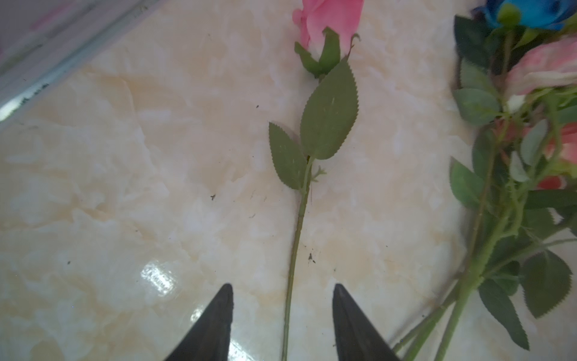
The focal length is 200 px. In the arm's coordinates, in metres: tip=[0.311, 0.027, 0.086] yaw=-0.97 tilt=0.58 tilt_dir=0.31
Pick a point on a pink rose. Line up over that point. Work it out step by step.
Pink rose: pixel (328, 22)
Spot straight below the gripper: (262, 253)
Error right in the picture ≈ 0.043 m
Error up in the picture ≈ 0.163 m
Picture right, in the arm's axes = (cos(yaw), sin(yaw)) = (cos(-0.97), sin(-0.97)) = (0.565, -0.825)
Picture up, in the arm's axes = (-sin(yaw), cos(yaw)) = (0.825, 0.565)
Move = error right · picture right + error up · picture up = 0.043 · (0.565, -0.825) + 0.163 · (0.825, 0.565) = (0.159, 0.057) m
New position = tip + move = (0.311, 0.027) + (0.159, 0.057) = (0.470, 0.084) m
Length of the move = √(0.159² + 0.057²) = 0.169 m
Lined up before the move (within 0.02 m)? 0.169 ≥ 0.02, so no
